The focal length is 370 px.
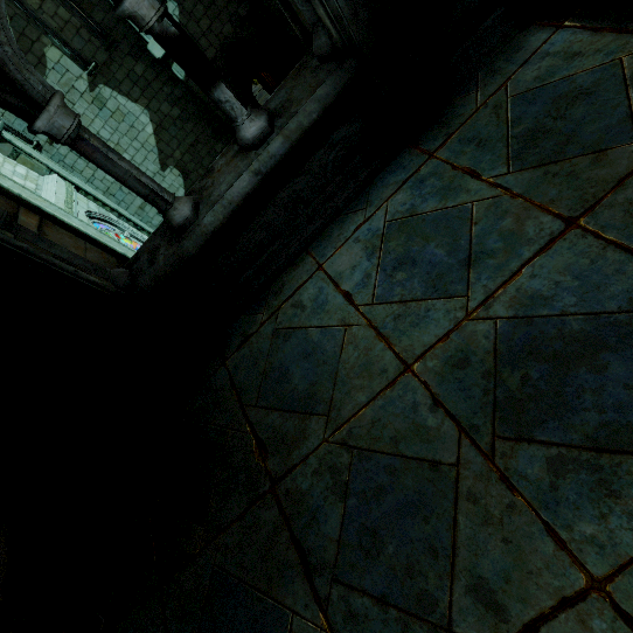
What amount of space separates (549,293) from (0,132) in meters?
14.0

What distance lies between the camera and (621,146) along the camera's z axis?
2.45 meters

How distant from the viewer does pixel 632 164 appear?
2.37m

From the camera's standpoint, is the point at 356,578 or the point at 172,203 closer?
the point at 356,578

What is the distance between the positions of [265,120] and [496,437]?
2.85 meters

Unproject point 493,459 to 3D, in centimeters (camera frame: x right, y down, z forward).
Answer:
(98, 80, 214)

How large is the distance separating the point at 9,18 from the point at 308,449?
13637 millimetres

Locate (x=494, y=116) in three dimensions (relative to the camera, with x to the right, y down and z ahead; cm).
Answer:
(145, -163, 311)

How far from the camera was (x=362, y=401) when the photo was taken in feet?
8.94

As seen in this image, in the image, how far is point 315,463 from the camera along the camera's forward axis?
8.96 ft

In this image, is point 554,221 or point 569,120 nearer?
point 554,221

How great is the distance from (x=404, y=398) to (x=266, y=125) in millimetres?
2389

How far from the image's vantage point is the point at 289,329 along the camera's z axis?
3.43 metres

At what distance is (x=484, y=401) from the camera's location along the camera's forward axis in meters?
2.28

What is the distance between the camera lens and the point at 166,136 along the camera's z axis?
12577 millimetres

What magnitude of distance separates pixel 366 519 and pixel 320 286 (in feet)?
6.21

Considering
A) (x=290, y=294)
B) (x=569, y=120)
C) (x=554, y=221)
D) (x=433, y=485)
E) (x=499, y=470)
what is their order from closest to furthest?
(x=499, y=470) < (x=433, y=485) < (x=554, y=221) < (x=569, y=120) < (x=290, y=294)

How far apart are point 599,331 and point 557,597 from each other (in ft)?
4.35

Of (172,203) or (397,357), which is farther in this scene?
(172,203)

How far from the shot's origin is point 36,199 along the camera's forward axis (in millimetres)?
9152

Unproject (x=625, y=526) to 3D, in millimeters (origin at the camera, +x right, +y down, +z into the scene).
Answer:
(1384, 943, 1756)

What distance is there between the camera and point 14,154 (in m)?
10.7

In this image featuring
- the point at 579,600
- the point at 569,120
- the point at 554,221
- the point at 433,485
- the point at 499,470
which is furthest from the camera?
the point at 569,120
